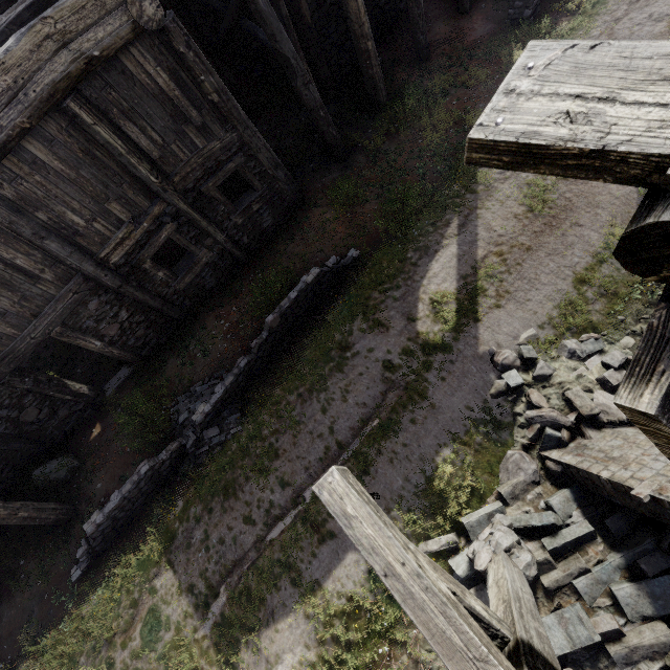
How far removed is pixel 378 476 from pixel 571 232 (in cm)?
640

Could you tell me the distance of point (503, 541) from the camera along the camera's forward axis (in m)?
4.32

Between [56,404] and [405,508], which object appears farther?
[56,404]

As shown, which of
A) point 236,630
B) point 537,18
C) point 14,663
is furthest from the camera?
point 537,18

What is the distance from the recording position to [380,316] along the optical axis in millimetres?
7645

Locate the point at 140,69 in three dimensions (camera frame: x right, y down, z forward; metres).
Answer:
(-3.76, -5.14, 6.49)

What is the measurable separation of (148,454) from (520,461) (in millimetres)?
8153

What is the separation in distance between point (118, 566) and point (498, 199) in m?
11.8

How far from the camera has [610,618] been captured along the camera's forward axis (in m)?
4.06

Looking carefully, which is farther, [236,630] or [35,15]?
[35,15]

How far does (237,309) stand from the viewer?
31.1 ft

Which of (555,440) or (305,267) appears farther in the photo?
(305,267)

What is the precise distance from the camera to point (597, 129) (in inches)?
38.7

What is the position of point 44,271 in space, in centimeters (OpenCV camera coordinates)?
(-616, -134, 710)

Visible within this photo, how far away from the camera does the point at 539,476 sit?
5.40 m

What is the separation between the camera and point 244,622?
19.2 feet

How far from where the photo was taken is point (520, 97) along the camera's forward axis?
3.75 feet

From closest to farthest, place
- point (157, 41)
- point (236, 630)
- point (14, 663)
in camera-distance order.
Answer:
1. point (236, 630)
2. point (157, 41)
3. point (14, 663)

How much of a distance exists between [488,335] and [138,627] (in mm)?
8767

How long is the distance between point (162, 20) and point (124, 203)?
11.5 ft

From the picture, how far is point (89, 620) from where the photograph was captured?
6699mm

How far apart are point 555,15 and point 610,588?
14.7m

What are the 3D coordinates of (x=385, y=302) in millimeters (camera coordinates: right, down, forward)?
(1176, -764, 7758)
